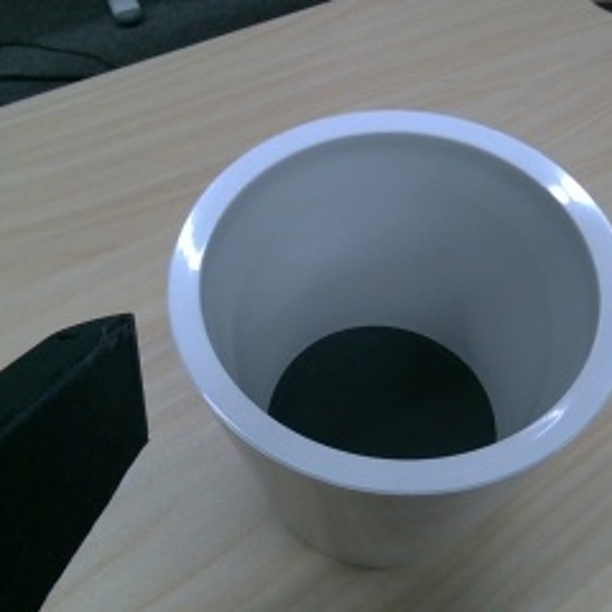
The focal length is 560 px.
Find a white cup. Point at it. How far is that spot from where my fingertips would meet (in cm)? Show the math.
Where the fingertips would meet: pixel (409, 343), depth ≈ 11.4 cm
White cup: pixel (393, 220), depth ≈ 14.5 cm
Ahead = object depth - fingertip depth = 14.5 - 11.4 = 3.1 cm
Right of the fingertips ≈ -0.1 cm
Down from the fingertips ≈ -3.0 cm
Total distance = sqrt(ahead^2 + right^2 + down^2) = sqrt(3.1^2 + (-0.1)^2 + (-3.0)^2) = 4.3 cm
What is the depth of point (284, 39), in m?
0.31
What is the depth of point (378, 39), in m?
0.31
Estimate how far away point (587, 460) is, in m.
0.18
